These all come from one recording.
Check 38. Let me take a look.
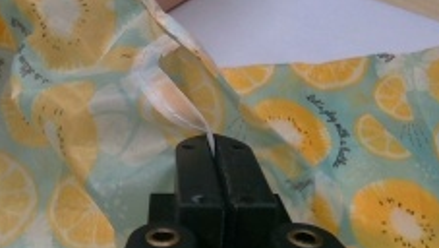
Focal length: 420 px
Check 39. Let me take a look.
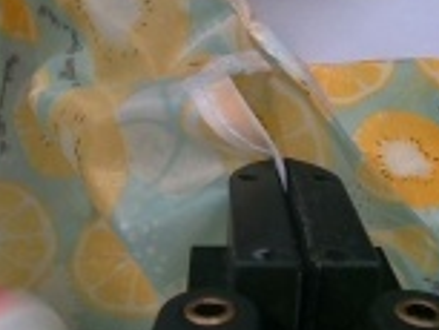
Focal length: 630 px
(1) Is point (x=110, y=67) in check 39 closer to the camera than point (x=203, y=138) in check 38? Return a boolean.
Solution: False
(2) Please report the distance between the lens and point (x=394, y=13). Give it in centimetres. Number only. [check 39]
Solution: 32.1
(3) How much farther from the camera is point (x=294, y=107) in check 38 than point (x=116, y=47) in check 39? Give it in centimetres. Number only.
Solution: 8.6
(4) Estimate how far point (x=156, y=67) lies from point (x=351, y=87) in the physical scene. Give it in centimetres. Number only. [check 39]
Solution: 12.3
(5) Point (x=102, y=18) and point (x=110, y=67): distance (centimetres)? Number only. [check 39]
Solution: 1.2
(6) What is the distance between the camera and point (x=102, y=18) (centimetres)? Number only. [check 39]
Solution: 15.8
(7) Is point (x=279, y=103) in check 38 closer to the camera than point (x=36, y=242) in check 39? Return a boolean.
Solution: False
